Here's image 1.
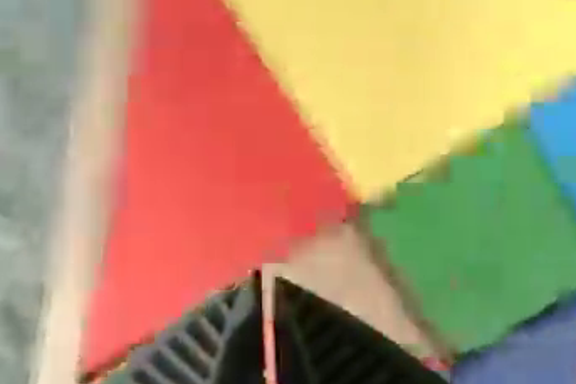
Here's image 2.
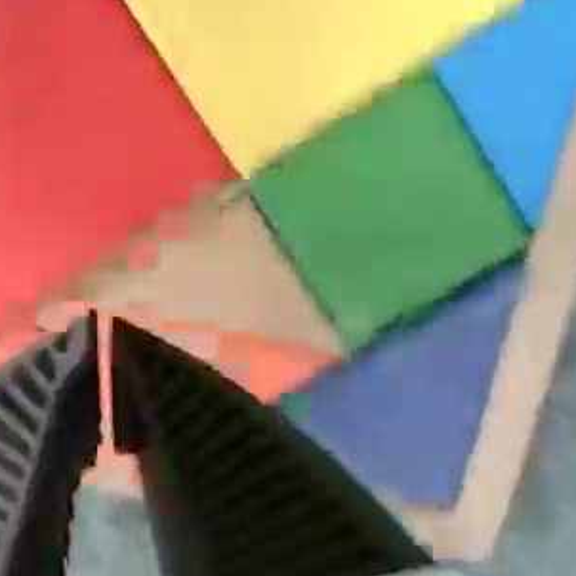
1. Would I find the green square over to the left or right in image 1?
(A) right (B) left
(A) right
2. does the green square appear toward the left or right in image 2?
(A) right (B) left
(A) right
